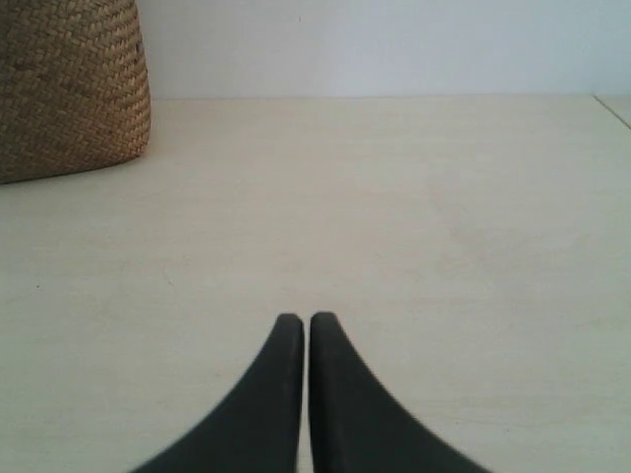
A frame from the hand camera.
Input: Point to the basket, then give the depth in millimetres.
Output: (64, 82), 442 mm
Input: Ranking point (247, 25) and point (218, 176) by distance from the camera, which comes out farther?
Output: point (247, 25)
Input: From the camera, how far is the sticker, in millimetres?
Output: I can't answer that: there isn't a sticker in the photo.
